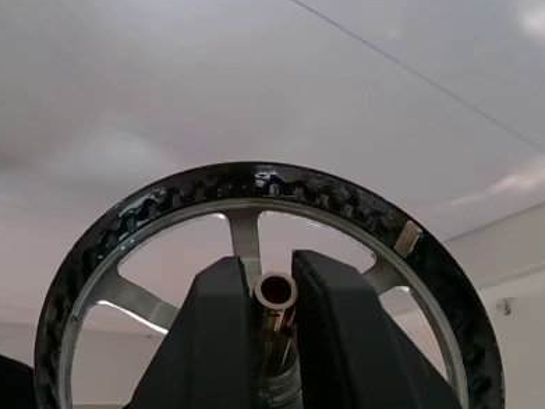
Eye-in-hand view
[request] What is the Euclidean distance between pixel (375, 337) and pixel (250, 377), in centimetres? A rough figure will do. Number only.
[reply] 2
[request] Tell me which of pixel (375, 337) and pixel (395, 261) sits nearer to the lens.
[reply] pixel (375, 337)
[request] Is pixel (208, 362) farther from the camera than pixel (162, 226), or is it the other way around?
[reply] pixel (162, 226)
[request] Farther one, pixel (250, 377) or pixel (68, 267)?
[reply] pixel (68, 267)
[request] What is the distance between the camera and pixel (220, 204), in centimetres? A rough figure will do. Number only.
[reply] 12
